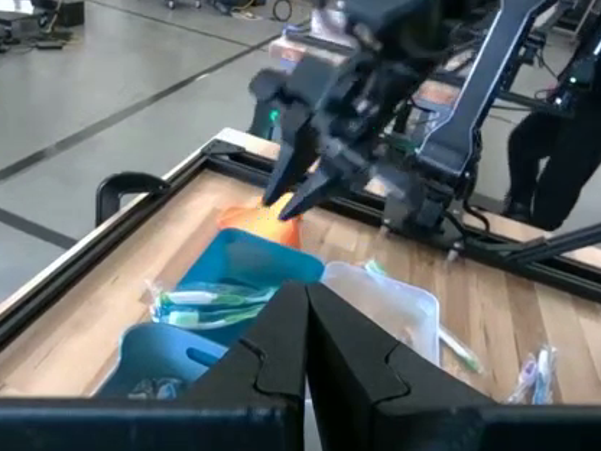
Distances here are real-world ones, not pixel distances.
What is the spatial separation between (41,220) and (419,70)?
75.03 inches

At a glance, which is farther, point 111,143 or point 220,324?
point 111,143

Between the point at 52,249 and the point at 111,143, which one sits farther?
the point at 111,143

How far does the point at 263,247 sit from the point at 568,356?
40.0cm

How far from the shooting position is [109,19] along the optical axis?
4.59 m

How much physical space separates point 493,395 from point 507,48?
1.376 ft

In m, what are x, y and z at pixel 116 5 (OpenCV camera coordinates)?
(-2.083, -2.490, 5.111)

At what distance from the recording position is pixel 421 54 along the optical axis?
0.37 m

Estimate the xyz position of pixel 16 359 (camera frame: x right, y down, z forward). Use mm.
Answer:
(-261, 123, 405)

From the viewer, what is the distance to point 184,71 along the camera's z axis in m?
3.80

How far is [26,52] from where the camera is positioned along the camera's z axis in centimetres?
338.0

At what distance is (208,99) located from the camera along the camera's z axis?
340.2cm

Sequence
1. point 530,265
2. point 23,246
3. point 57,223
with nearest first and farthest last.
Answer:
point 530,265
point 23,246
point 57,223

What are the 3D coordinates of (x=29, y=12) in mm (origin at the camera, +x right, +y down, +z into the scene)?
(-2181, -1718, 3573)

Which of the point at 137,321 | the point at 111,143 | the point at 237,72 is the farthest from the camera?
the point at 237,72

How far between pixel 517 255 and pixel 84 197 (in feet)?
6.24

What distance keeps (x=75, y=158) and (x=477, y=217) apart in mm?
2157

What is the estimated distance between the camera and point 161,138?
107.85 inches

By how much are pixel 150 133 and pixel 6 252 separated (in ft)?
4.18

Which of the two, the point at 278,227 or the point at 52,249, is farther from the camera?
the point at 52,249

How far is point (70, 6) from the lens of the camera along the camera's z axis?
400.5 centimetres

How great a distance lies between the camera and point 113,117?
2.82 metres

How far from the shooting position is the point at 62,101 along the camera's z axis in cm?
285.8
